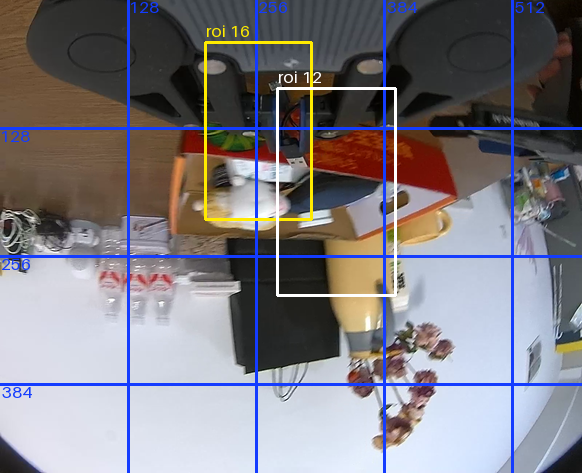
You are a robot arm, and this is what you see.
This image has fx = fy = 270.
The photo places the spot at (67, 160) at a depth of 27 cm.
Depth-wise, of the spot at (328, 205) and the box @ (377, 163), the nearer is the box @ (377, 163).
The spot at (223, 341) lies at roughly 60 cm from the camera.
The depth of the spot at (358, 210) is 49 cm.
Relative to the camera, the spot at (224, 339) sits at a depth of 60 cm.
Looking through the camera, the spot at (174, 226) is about 33 cm away.
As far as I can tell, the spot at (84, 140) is 24 cm from the camera.
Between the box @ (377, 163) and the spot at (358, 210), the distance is 24 cm.
